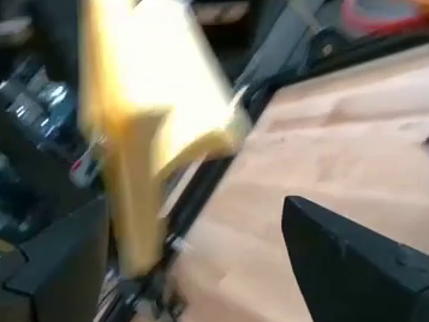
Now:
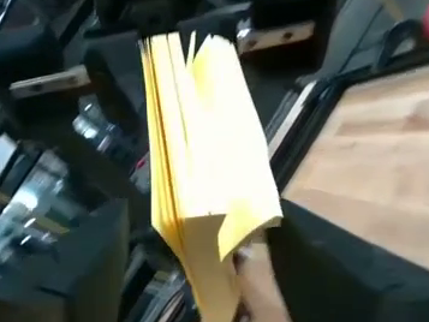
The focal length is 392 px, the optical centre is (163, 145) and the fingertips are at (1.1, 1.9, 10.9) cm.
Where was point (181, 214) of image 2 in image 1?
[123, 107]
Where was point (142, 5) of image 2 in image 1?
out of view
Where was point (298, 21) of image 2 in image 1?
[233, 0]
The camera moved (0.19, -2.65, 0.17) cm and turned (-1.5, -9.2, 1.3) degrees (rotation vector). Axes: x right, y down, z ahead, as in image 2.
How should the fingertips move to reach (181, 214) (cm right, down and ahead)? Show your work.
Same point in image 1: (123, 107)
Lens distortion: small
With the camera's turn undone = (123, 107) rotated by (1.5, 9.2, -1.3) degrees = (185, 97)
Parallax in y = 97 - 214 = -117 px
Pixels from centre = 97 - 145 = -48 px
Depth = (focal length * move down - pixels from centre * move ahead) / parallax = (392 * (-2.65) - (-48) * 0.17) / (-117) = (-1038.8 - (-8.16)) / (-117) = -1030.64 / (-117) = 8.8 cm
Right of the camera = (x - centre x) * depth / focal length = (181 - 163) * 8.8 / 392 = 0.4 cm
Down from the camera = (y - centre y) * depth / focal length = (214 - 145) * 8.8 / 392 = 1.5 cm
Offset = (right, down, depth) - fingertips = (0.4, 1.5, 8.8) - (1.1, 1.9, 10.9) = (-0.7, -0.4, -2.1) cm
Would the fingertips close on that exact spot? maybe
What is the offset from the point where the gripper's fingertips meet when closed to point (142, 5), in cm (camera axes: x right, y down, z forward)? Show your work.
Same point in image 1: out of view, so can't triangulate
Estimated depth: about 22.2 cm
Right of the camera = (x - centre x) * depth / focal length = (142 - 163) * 22.2 / 392 = -1.2 cm
Down from the camera = (y - centre y) * depth / focal length = (5 - 145) * 22.2 / 392 = -7.9 cm
Offset = (right, down, depth) - fingertips = (-1.2, -7.9, 22.2) - (1.1, 1.9, 10.9) = (-2.3, -9.8, 11.3) cm
Would the fingertips close on that exact spot? no
